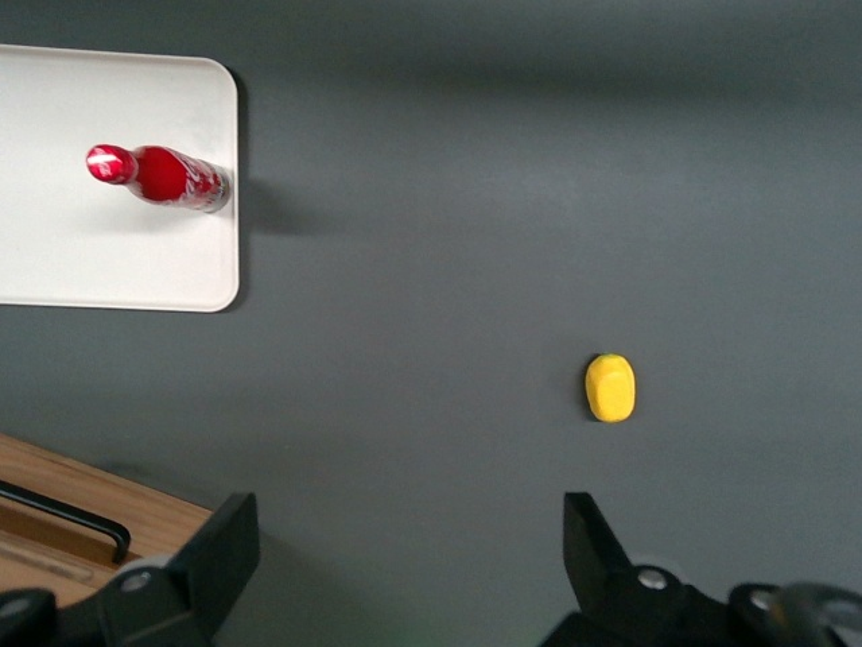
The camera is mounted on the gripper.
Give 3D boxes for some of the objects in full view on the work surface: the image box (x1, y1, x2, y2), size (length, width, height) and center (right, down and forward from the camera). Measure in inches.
- yellow oval object: [585, 353, 636, 422], [2.9, 2.0, 1.6], [8.0, 2.8, 23.4] in

